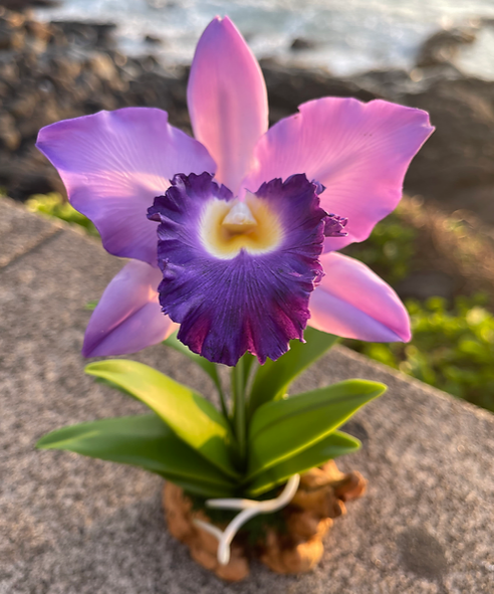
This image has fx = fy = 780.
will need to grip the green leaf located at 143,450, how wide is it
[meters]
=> 0.019m
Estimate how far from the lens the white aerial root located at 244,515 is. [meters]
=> 0.290m
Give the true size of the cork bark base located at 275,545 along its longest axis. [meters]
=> 0.075m
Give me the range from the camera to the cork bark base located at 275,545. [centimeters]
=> 30.6cm
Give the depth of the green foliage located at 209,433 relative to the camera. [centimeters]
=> 28.4cm
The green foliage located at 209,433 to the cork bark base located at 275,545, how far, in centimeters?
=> 5.8cm
